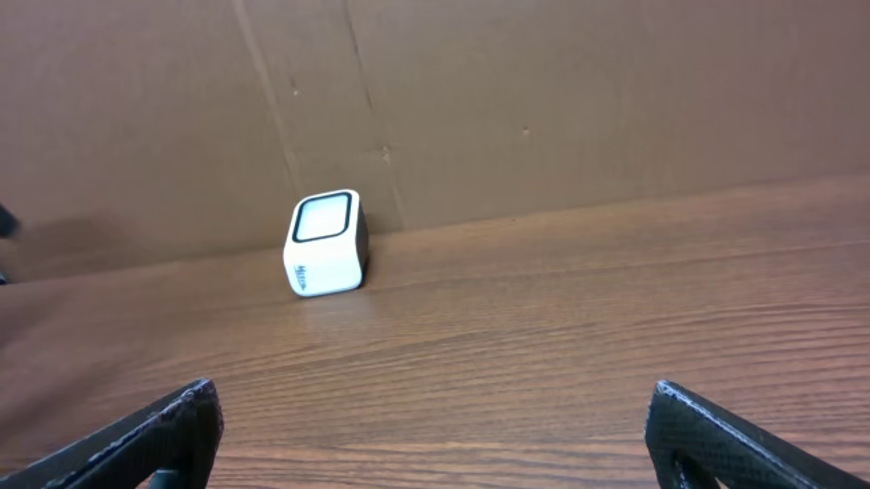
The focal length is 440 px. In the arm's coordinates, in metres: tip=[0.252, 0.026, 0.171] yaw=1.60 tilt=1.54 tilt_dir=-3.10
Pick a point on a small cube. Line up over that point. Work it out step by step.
Small cube: pixel (328, 245)
Spot straight below the gripper: below the image
Gap right in the image ≈ -0.153 m
Gap up in the image ≈ 0.390 m
Image right, in the arm's axes = (cos(yaw), sin(yaw)) = (cos(1.60), sin(1.60)) = (-0.029, 1.000)
Image up, in the arm's axes = (-sin(yaw), cos(yaw)) = (-1.000, -0.029)
Move = gap right × image right + gap up × image up = -0.153 × (-0.029, 1.000) + 0.390 × (-1.000, -0.029) = (-0.386, -0.164) m
New position = tip + move = (0.252, 0.026) + (-0.386, -0.164) = (-0.134, -0.138) m
Length of the move = √((-0.386)² + (-0.164)²) = 0.419 m
Lined up to begin with (within 0.02 m)? 0.419 ≥ 0.02, so no
